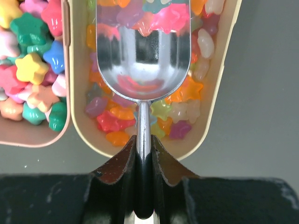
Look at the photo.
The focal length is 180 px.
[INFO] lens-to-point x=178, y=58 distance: 0.121 meters
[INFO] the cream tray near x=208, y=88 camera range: 0.135 meters
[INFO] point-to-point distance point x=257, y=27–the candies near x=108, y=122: 0.145 meters
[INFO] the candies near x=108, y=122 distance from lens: 0.155 meters
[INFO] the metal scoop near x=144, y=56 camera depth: 0.119 meters
